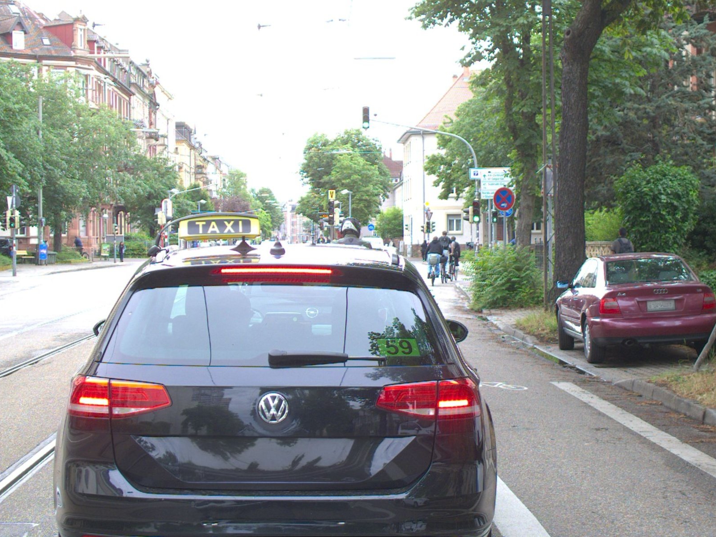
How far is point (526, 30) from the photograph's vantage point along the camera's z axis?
32475 millimetres

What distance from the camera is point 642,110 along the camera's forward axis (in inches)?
1584

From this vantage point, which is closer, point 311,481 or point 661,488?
point 311,481

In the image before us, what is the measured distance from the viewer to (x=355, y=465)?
5.51 metres

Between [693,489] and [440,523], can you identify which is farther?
[693,489]

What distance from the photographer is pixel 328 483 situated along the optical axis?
5.53m

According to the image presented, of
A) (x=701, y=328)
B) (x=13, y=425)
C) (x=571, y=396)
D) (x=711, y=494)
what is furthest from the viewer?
(x=701, y=328)

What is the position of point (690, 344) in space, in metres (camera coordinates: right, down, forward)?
(4.20, 0.95, 19.44)

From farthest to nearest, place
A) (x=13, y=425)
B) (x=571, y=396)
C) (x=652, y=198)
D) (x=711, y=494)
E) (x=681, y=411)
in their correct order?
(x=652, y=198) → (x=571, y=396) → (x=681, y=411) → (x=13, y=425) → (x=711, y=494)

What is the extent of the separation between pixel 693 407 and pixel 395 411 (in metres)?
9.33

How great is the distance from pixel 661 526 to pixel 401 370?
3517mm

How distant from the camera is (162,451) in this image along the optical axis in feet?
18.2

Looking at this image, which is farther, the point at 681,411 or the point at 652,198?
the point at 652,198

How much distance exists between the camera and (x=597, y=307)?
20448mm

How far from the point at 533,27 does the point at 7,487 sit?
93.5ft

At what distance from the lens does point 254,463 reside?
5.58 metres

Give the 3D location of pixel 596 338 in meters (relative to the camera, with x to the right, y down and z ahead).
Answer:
(3.20, 0.93, 20.60)

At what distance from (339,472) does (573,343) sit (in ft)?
57.2

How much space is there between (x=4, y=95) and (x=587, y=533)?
7381 centimetres

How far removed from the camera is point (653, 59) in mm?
36573

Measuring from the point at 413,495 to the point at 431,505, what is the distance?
4.3 inches

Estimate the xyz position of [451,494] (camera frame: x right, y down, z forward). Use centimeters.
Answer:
(34, 82, 560)

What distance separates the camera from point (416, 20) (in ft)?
128
